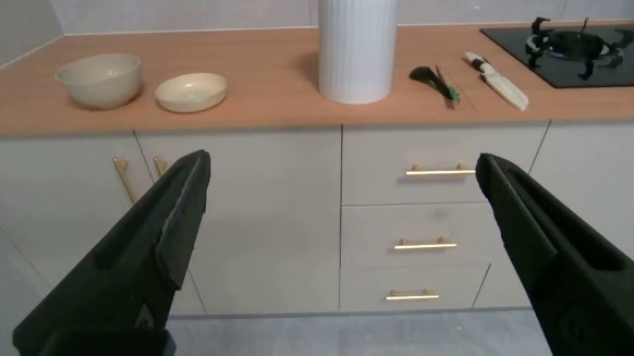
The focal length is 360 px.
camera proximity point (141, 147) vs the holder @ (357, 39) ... The holder @ (357, 39)
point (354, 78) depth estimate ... 23 in
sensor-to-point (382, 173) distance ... 27 in
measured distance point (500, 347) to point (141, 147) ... 42 in
